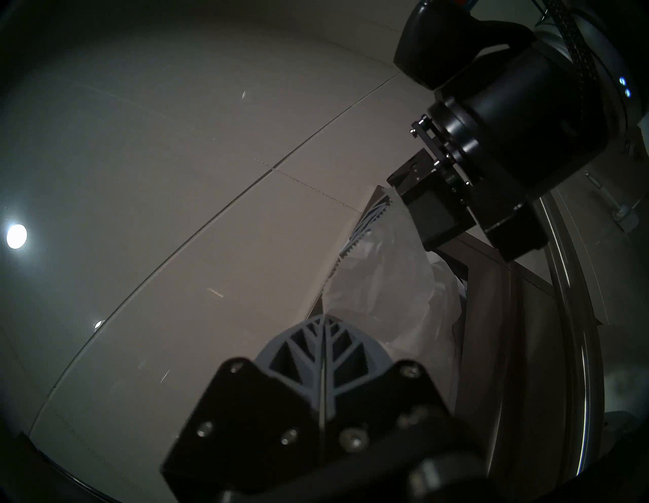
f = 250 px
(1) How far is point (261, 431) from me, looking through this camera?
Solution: ~5.5 cm
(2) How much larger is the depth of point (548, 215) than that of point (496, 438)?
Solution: ~13.4 cm
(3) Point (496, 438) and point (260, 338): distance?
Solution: ~20.8 cm
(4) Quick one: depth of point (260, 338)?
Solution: ~17.3 cm
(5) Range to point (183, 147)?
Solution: ~27.2 cm
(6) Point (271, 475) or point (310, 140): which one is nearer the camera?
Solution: point (271, 475)
